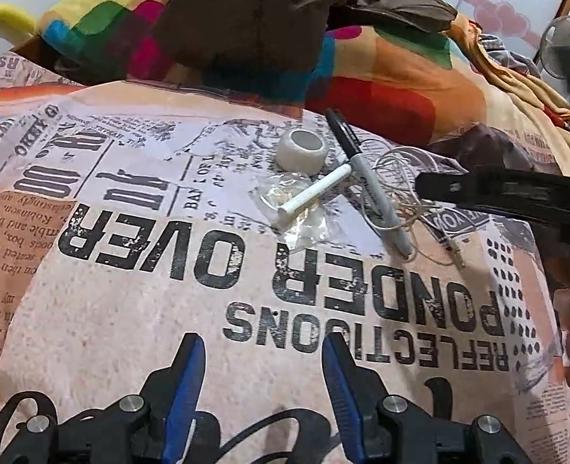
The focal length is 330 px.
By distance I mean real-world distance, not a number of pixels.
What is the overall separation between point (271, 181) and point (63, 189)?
158mm

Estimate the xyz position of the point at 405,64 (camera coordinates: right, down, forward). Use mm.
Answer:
(165, -230, 381)

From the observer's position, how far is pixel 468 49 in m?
0.504

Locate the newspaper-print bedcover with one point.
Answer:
(137, 320)

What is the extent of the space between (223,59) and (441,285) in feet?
1.011

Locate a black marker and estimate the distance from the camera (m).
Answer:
[362, 172], 0.232 m

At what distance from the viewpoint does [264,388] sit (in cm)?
14.8

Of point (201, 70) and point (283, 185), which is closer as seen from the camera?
point (283, 185)

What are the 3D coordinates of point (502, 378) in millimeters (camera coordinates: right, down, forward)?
(161, 101, 180)

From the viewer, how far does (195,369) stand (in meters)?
0.100

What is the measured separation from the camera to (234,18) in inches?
10.83

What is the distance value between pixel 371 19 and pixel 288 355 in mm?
455

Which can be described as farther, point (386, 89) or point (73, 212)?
point (386, 89)

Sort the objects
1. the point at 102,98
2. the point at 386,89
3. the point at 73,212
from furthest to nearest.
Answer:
1. the point at 386,89
2. the point at 102,98
3. the point at 73,212

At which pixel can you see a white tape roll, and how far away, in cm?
[299, 145], 24.8 cm

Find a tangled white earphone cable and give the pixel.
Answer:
(401,194)

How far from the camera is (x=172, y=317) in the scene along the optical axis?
0.161 meters

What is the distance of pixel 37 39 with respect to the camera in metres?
0.398

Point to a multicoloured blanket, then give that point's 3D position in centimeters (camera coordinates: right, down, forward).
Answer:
(396, 76), at (15.1, -21.0, 38.5)

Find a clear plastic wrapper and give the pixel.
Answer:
(306, 229)

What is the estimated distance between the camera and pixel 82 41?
41.0 cm

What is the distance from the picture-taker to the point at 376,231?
0.236 metres

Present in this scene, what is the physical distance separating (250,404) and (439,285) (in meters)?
0.158
